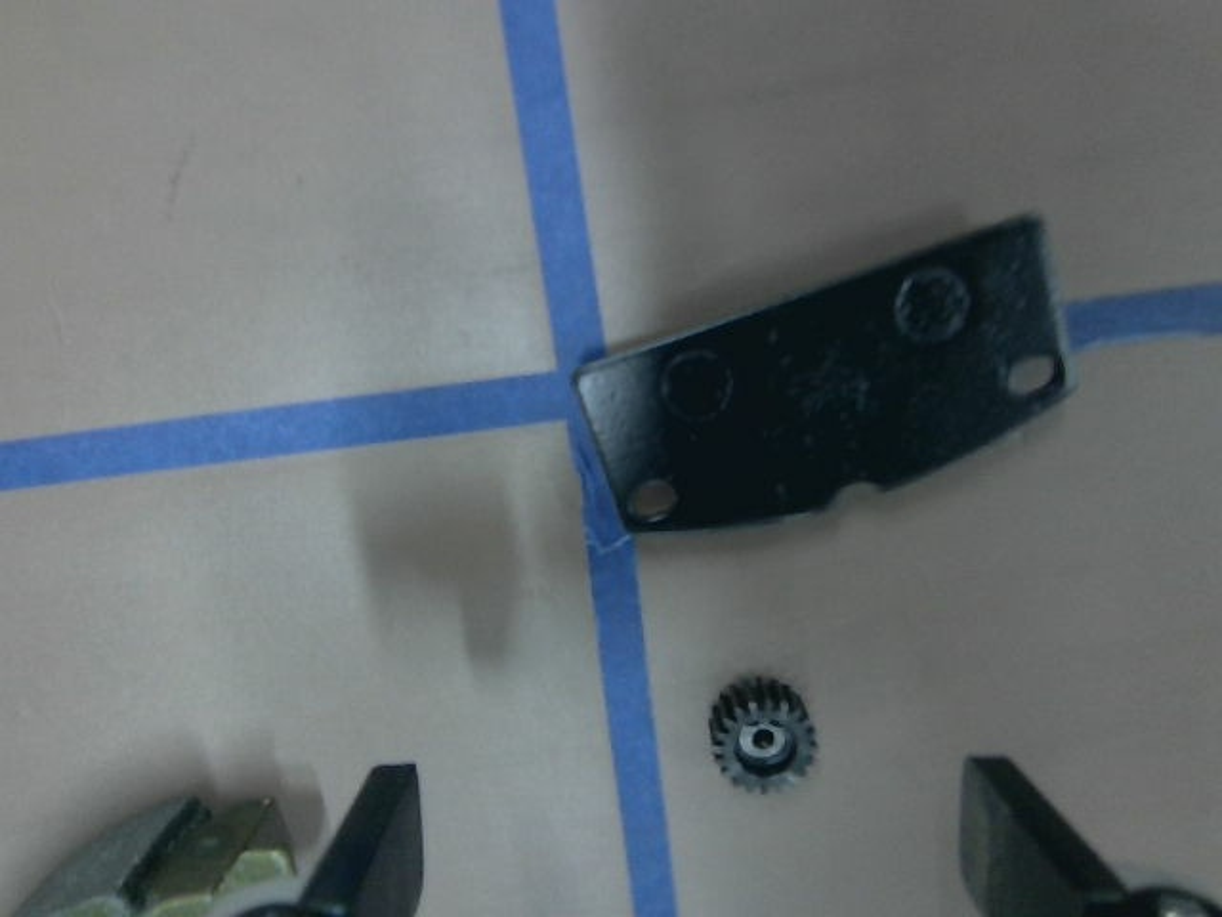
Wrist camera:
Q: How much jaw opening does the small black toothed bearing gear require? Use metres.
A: The small black toothed bearing gear: about 0.021 metres.
